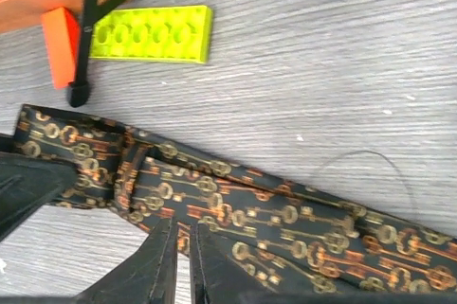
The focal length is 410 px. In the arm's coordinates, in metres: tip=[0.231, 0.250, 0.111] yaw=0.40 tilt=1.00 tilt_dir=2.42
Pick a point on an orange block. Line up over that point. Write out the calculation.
Orange block: at (60, 23)
Going straight down, the gripper lands at: (275, 214)
Error right in the image ≈ -0.158 m
Error up in the image ≈ 0.131 m
Image right, in the arm's axes = (cos(yaw), sin(yaw)) = (cos(0.40), sin(0.40)) = (0.921, 0.389)
Image up, in the arm's axes = (-sin(yaw), cos(yaw)) = (-0.389, 0.921)
Move = error right × image right + error up × image up = -0.158 × (0.921, 0.389) + 0.131 × (-0.389, 0.921) = (-0.196, 0.059) m
Target = tip + move = (0.231, 0.250) + (-0.196, 0.059) = (0.035, 0.309) m
Distance to move = √((-0.196)² + 0.059²) = 0.205 m
Already lined up (within 0.02 m)? 0.205 ≥ 0.02, so no
